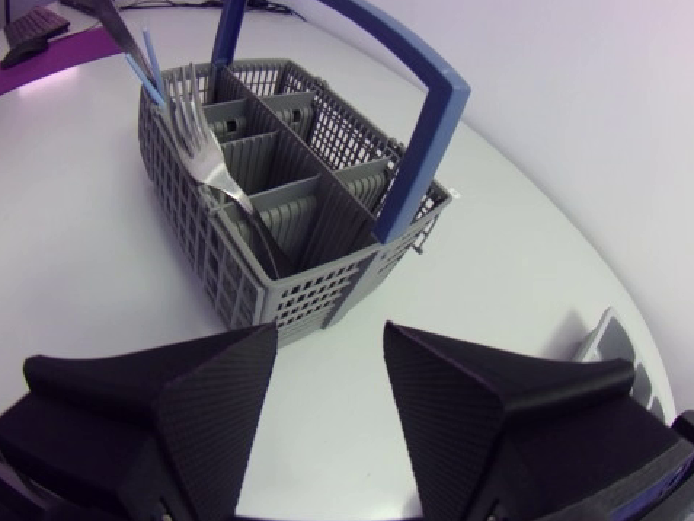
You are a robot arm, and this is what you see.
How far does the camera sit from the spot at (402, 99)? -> 60 cm
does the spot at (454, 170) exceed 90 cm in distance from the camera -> nope
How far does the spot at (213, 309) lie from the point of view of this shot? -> 24 cm
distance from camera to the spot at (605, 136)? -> 45 cm
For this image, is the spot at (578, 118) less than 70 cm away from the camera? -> yep
